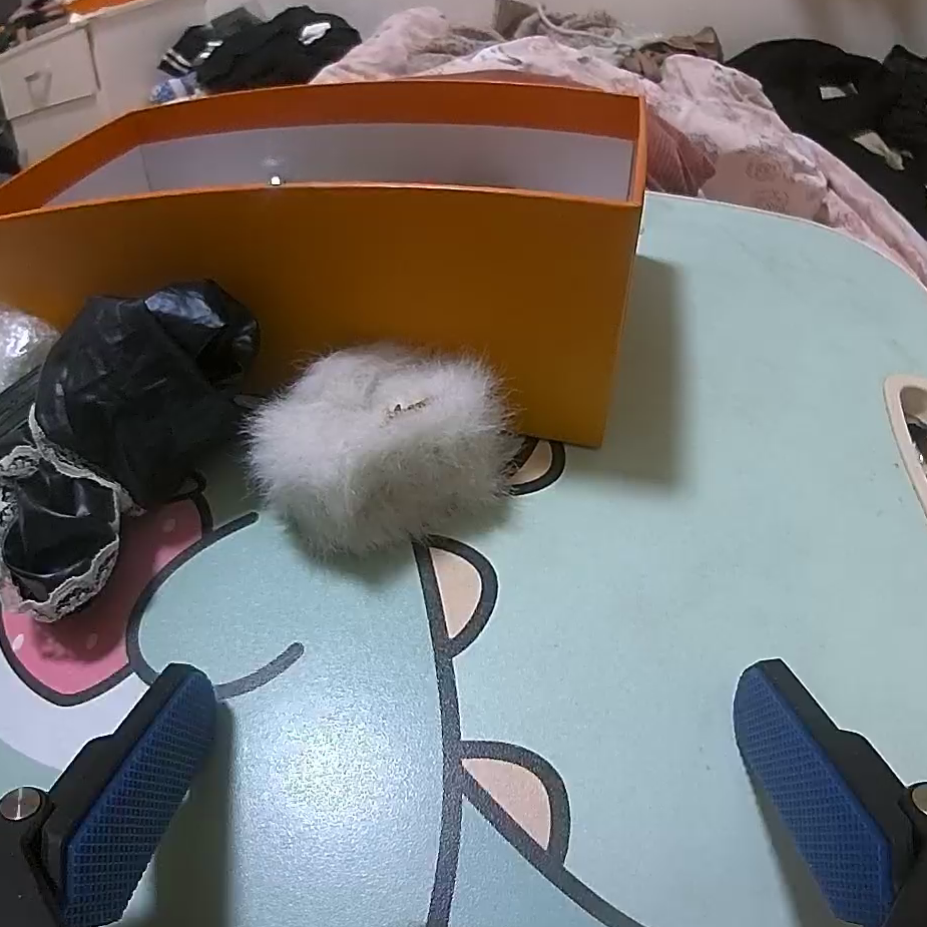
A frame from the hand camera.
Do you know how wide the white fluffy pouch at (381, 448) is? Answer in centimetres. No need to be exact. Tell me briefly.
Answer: The white fluffy pouch at (381, 448): about 6 cm.
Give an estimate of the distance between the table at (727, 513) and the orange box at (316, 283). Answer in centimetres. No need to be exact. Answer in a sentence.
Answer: My estimate is 11 cm.
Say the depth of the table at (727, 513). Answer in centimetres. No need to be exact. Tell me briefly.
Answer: Approximately 14 cm.
